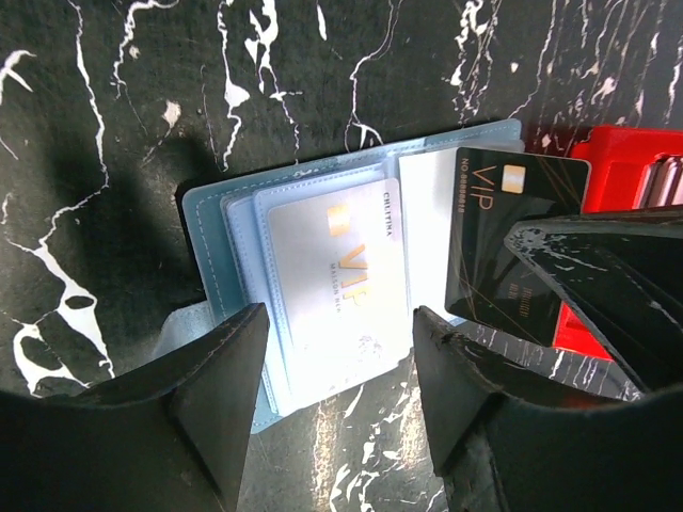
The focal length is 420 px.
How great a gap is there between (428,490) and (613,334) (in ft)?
0.595

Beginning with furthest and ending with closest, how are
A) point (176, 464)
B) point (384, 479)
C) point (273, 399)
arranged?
point (384, 479) → point (273, 399) → point (176, 464)

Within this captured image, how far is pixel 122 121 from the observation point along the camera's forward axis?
4.72 inches

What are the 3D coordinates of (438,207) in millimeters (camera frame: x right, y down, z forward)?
(43, -24, 190)

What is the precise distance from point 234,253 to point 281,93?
0.057 meters

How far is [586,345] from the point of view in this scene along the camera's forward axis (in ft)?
0.739

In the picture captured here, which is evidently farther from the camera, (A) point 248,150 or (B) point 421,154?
(B) point 421,154

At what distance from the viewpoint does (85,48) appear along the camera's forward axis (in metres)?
0.111

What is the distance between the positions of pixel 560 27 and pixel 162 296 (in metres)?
0.218

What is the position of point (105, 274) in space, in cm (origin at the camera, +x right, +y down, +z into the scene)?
(-7.5, 0.5, 13.1)

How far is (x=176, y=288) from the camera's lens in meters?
0.144

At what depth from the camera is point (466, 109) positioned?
0.186 meters

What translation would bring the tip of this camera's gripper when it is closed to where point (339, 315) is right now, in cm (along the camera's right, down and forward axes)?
(0.1, 0.3, 2.1)

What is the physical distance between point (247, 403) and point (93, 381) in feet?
0.195

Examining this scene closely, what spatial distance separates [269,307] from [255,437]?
6.8 cm

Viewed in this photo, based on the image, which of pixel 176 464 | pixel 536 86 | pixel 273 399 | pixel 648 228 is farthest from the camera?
pixel 536 86

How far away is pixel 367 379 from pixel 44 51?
6.45 inches

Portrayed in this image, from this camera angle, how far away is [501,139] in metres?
0.200

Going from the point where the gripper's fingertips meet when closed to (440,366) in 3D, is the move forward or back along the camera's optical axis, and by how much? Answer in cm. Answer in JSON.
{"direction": "back", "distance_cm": 4.1}

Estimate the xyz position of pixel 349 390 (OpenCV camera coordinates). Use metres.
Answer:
(0.003, 0.065, 0.205)

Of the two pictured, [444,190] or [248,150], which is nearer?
[248,150]

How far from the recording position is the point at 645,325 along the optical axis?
0.142 meters

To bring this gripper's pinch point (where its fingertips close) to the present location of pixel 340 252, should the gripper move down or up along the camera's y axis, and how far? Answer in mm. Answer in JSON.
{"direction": "up", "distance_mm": 22}

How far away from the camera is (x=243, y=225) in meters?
0.141

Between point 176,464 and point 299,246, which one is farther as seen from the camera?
point 299,246

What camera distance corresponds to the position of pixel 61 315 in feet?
0.420

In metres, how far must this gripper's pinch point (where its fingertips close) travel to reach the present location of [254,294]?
0.031
